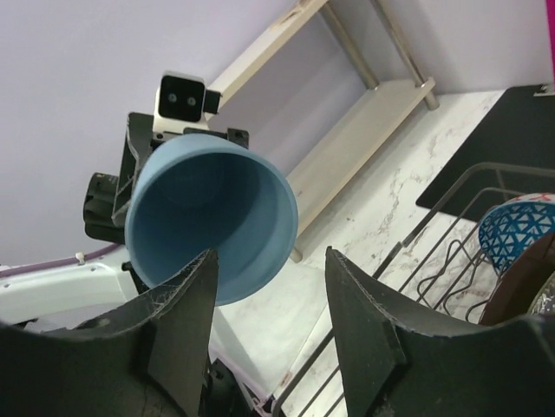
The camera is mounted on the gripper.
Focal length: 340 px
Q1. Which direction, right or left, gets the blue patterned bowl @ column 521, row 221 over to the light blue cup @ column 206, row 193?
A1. left

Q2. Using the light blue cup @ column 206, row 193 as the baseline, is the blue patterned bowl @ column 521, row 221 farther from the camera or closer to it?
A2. farther

